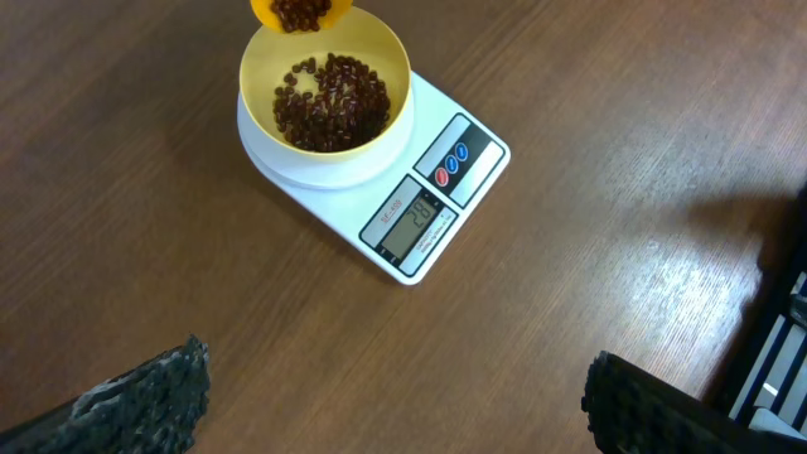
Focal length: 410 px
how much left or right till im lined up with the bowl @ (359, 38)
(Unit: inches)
1.4 inches left
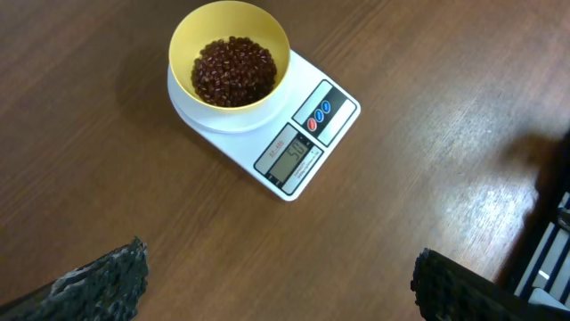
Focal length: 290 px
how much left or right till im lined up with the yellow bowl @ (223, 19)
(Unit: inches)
2.7 inches left
